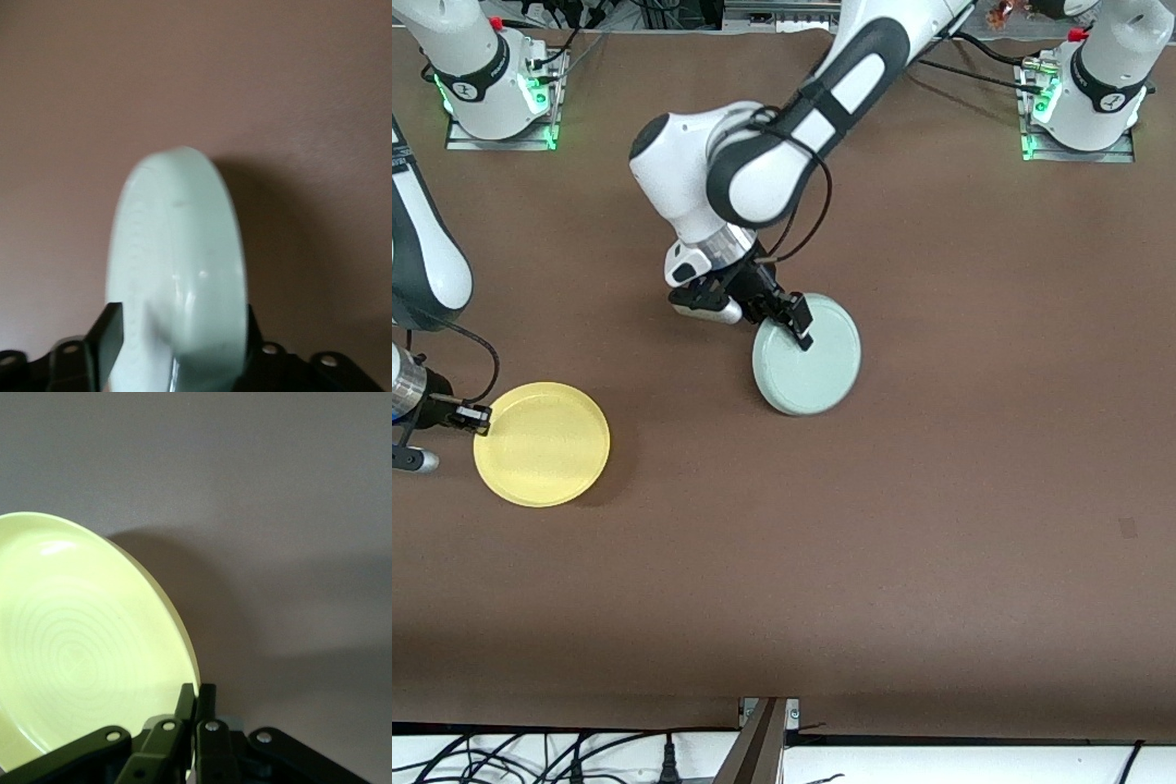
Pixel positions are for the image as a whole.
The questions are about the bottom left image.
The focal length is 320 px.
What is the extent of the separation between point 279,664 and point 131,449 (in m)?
0.18

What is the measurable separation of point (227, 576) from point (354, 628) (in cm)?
9.3

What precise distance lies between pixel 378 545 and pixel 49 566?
0.21 m

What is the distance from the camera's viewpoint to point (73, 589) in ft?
0.64

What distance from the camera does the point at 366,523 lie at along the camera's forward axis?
196 mm

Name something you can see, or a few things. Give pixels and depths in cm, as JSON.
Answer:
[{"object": "plate", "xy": [64, 645], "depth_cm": 20.9}]

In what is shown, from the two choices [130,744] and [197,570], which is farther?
[197,570]

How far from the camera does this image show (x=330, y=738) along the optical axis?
0.720 ft

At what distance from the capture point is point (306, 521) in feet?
0.67

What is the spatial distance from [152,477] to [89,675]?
14.0 cm

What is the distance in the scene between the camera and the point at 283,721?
226mm

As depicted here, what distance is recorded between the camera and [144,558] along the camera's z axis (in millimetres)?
235

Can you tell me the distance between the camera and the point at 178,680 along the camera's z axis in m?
0.17

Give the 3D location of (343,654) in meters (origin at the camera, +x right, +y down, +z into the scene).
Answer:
(0.102, 0.046, 0.210)

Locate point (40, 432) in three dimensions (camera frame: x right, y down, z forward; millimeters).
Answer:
(-114, -114, 241)

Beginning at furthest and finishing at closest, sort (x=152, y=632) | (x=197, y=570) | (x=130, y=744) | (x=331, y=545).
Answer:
1. (x=197, y=570)
2. (x=331, y=545)
3. (x=152, y=632)
4. (x=130, y=744)

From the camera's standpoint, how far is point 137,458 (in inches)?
8.91
